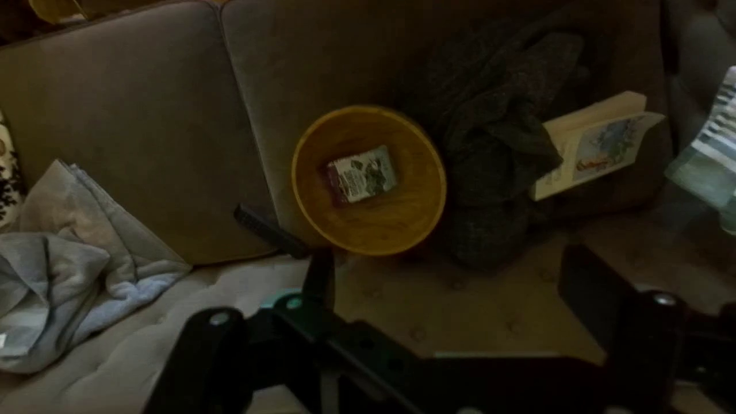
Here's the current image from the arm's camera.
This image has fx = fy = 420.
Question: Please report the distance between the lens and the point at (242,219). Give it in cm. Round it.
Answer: 94

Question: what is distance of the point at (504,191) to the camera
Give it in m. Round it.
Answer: 0.69

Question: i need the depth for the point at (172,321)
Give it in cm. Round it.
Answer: 90

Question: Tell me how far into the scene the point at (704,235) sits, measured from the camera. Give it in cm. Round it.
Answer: 70

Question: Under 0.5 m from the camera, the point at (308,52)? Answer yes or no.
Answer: No

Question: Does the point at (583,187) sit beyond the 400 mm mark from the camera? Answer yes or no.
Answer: Yes

